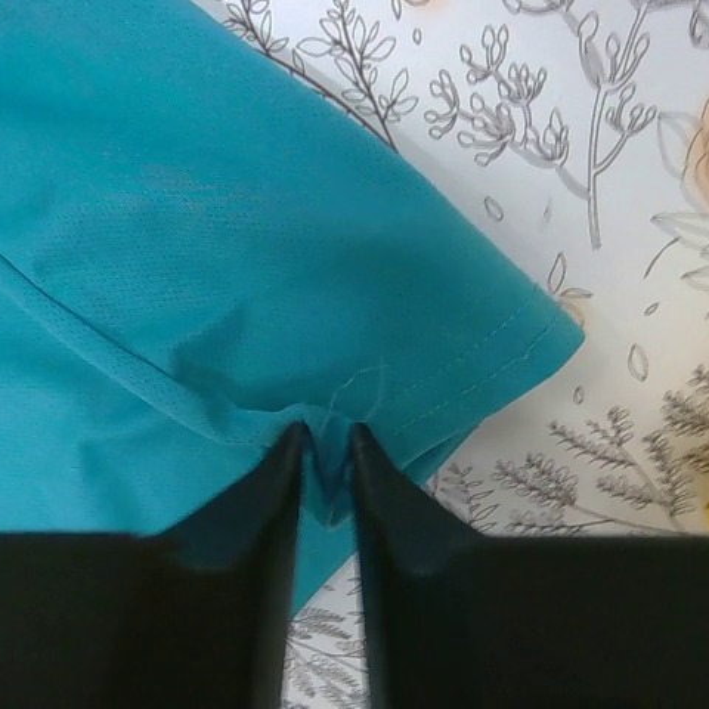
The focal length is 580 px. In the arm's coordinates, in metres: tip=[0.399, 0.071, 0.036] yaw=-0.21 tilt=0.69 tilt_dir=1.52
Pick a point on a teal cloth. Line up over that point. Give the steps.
Teal cloth: at (139, 257)
Spot straight below the gripper: (326, 435)
Error right in the picture: about -0.053 m
Error up in the picture: about 0.045 m
Picture right, in the arm's axes = (cos(yaw), sin(yaw)) = (cos(-0.21), sin(-0.21)) = (0.978, -0.208)
Picture up, in the arm's axes = (-sin(yaw), cos(yaw)) = (0.208, 0.978)
Move = error right * picture right + error up * picture up = -0.053 * (0.978, -0.208) + 0.045 * (0.208, 0.978) = (-0.042, 0.055) m
Target = tip + move = (0.399, 0.071) + (-0.042, 0.055) = (0.357, 0.126) m
Distance to move = sqrt((-0.042)^2 + 0.055^2) = 0.069 m
Already lined up (within 0.02 m)? 0.069 >= 0.02, so no
